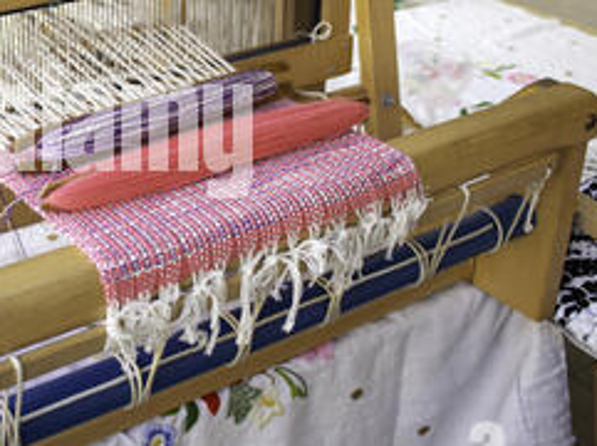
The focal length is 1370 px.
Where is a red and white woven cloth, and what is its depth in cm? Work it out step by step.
Location: (234, 226)
Edge pixels: (90, 256), (422, 196)
Size in pixels = √((422 - 90)² + (256 - 196)²) = 337 px
Real size ≈ 26.4 cm
Distance = focal length · real size / size in pixels = 1370 · 26.4 / 337 = 107.3 cm
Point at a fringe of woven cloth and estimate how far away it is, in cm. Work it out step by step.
Location: (263, 281)
Edge pixels: (105, 350), (427, 204)
Size in pixels = √((427 - 105)² + (350 - 204)²) = 354 px
Real size ≈ 27.8 cm
Distance = focal length · real size / size in pixels = 1370 · 27.8 / 354 = 107.6 cm
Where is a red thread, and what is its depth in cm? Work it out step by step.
Location: (194, 147)
Edge pixels: (43, 201), (365, 107)
Size in pixels = √((365 - 43)² + (201 - 107)²) = 335 px
Real size ≈ 27.3 cm
Distance = focal length · real size / size in pixels = 1370 · 27.3 / 335 = 111.6 cm
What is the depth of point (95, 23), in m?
1.27
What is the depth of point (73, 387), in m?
1.05
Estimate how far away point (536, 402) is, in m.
1.34
